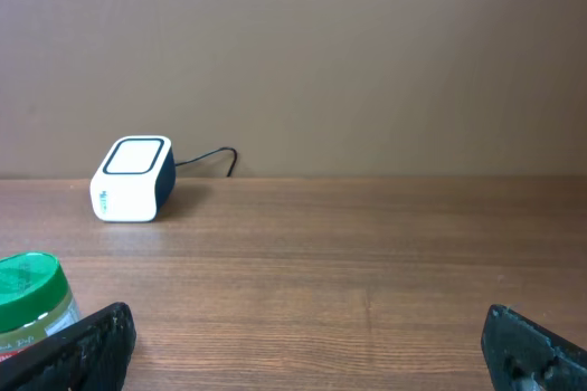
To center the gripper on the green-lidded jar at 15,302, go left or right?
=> Left.
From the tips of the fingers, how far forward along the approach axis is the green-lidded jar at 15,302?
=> Approx. 12.1 centimeters.
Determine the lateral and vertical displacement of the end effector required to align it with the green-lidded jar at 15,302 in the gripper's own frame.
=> 20.5 centimeters left and 10.4 centimeters down.
